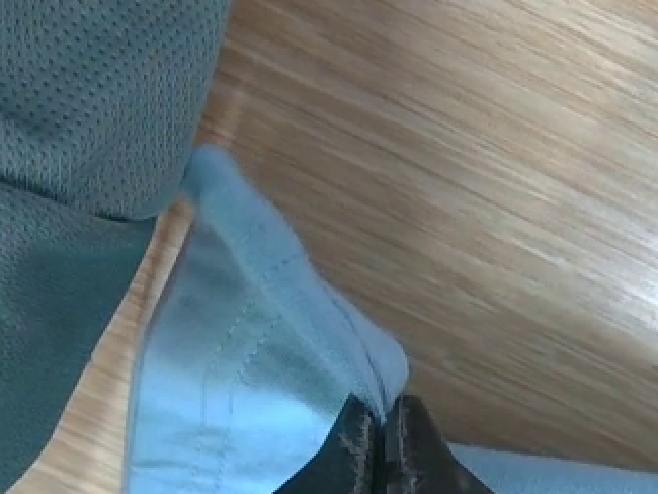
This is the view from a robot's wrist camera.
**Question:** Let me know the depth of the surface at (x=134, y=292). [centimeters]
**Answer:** about 19.2 cm

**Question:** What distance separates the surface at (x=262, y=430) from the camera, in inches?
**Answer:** about 7.4 in

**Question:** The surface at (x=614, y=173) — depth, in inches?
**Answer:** about 6.3 in

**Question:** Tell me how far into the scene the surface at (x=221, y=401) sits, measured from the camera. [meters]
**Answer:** about 0.192 m

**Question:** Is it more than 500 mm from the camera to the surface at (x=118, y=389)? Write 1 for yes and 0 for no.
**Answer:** 0

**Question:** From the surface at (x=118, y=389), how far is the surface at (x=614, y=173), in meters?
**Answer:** about 0.131 m

